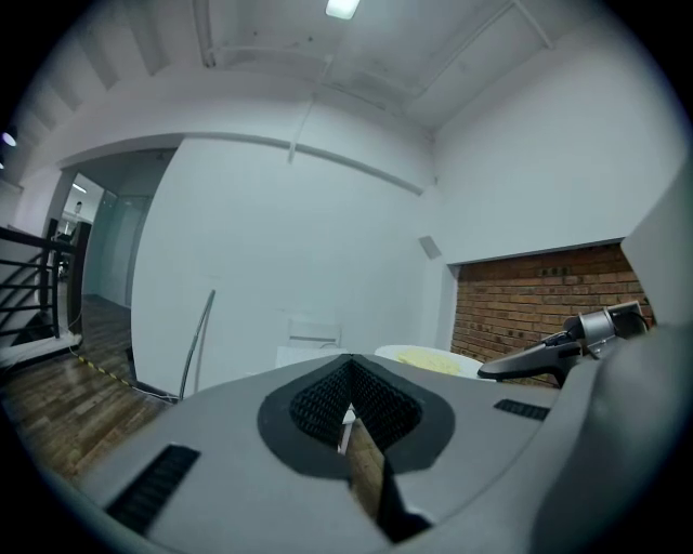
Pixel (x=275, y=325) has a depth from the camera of 0.97 meters.
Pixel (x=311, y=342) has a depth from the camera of 1.00 meters.
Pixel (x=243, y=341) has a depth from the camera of 0.89 meters.
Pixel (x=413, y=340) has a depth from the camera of 1.29 meters.
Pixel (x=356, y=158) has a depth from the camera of 1.18 meters.
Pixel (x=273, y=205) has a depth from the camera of 1.02 meters.
